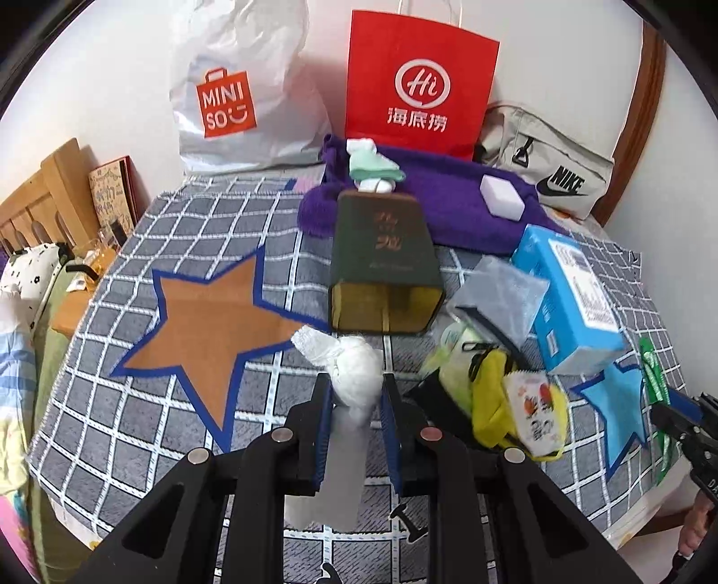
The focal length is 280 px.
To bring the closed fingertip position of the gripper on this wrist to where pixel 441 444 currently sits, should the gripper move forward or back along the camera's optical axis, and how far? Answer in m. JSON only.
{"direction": "back", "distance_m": 0.059}

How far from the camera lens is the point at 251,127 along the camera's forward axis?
292 mm

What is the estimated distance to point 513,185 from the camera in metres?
0.38

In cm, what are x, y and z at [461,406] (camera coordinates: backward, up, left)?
(-17.3, -6.5, -7.3)

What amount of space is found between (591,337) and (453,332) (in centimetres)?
13.3

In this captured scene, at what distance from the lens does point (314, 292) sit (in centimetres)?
23.9

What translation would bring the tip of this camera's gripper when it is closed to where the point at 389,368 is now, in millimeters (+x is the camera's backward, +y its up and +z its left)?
(-75, -8, -26)

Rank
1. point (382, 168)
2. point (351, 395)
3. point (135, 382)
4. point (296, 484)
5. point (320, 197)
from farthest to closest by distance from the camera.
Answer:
point (382, 168), point (320, 197), point (135, 382), point (351, 395), point (296, 484)

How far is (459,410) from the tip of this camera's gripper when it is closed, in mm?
90

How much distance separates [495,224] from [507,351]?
0.747 ft

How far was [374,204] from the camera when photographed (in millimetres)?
228

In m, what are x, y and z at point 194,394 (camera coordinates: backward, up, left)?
(-0.175, -0.061, 0.120)

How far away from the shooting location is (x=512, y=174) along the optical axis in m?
0.39

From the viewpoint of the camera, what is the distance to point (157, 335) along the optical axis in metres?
0.20

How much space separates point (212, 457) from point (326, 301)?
7.03 inches

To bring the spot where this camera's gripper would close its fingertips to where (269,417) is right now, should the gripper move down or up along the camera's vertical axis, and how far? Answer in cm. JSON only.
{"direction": "down", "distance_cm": 3.7}

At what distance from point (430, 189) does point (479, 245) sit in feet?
0.47

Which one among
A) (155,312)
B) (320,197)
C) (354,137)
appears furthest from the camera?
(354,137)

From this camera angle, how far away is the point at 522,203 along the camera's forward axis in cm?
32.4

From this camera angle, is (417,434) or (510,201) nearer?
(417,434)

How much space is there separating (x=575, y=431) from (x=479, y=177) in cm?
41.0

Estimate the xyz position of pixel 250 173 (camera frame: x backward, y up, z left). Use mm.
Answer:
(-365, 215, 161)

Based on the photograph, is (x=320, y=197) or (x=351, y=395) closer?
(x=351, y=395)

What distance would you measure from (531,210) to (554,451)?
1.188ft

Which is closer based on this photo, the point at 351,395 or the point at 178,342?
the point at 351,395

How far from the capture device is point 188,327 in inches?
8.17

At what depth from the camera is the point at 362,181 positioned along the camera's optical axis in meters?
0.32
